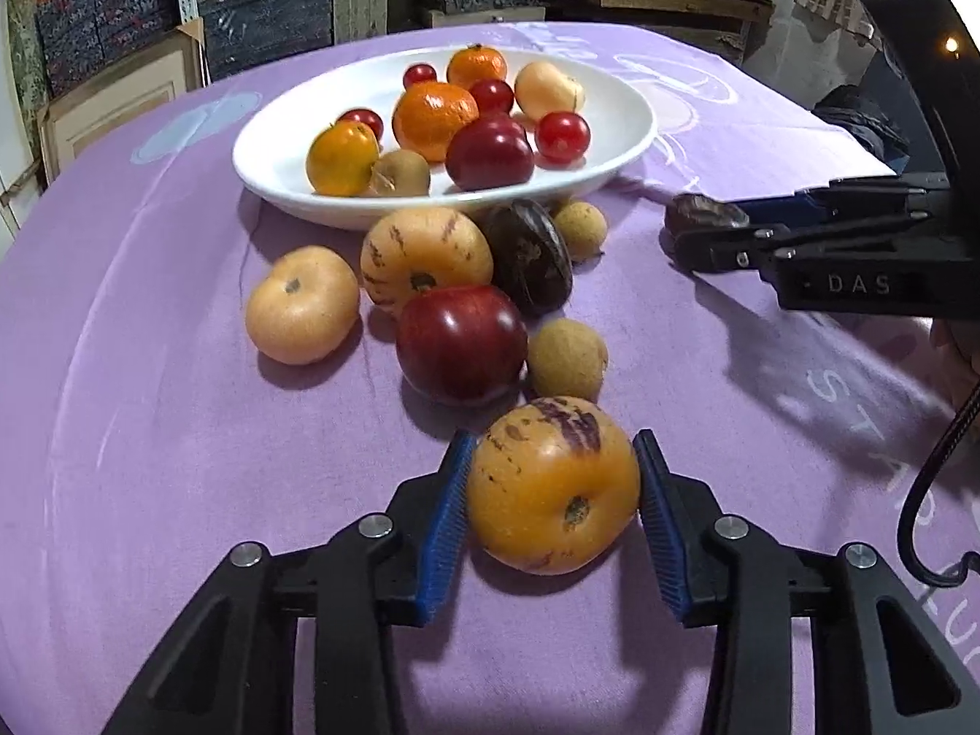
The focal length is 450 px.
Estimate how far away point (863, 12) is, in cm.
84.5
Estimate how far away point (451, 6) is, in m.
1.029
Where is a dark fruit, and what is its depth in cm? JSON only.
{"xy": [528, 266], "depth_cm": 15.0}
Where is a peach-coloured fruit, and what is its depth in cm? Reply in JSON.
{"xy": [302, 306], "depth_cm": 13.4}
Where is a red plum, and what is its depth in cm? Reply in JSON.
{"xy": [460, 344], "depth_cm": 12.1}
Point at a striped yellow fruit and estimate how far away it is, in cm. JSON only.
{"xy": [426, 258], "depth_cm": 14.0}
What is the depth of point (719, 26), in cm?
127.7
